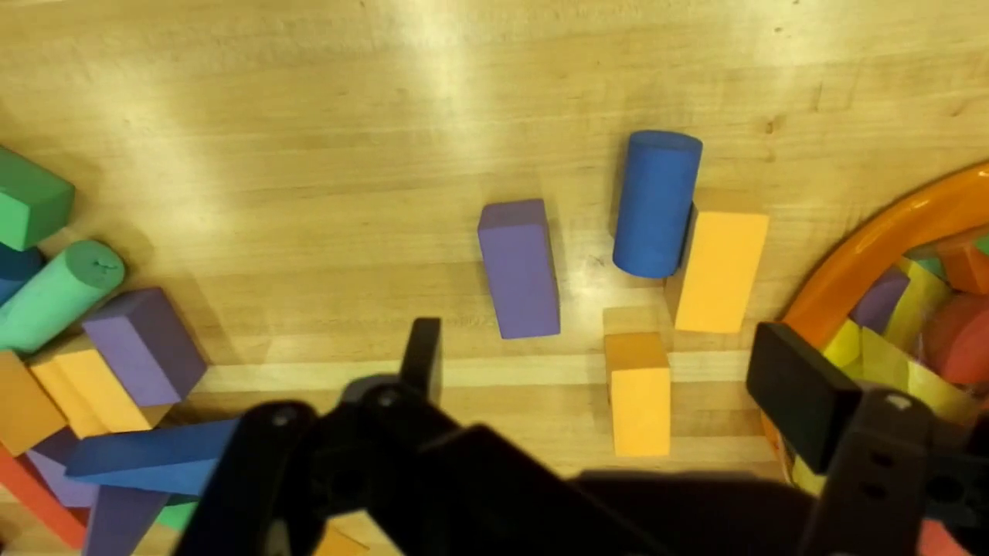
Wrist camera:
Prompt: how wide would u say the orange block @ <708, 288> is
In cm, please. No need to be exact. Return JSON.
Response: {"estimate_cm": 4}

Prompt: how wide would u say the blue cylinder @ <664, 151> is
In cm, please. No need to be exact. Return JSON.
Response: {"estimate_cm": 4}

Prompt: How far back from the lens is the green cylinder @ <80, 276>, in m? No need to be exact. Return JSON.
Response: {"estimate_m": 0.36}

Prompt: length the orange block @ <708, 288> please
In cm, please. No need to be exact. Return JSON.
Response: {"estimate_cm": 8}

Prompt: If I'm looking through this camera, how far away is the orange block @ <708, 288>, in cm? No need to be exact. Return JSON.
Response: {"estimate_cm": 32}

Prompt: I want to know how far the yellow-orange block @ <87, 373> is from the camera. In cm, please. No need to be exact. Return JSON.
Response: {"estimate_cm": 40}

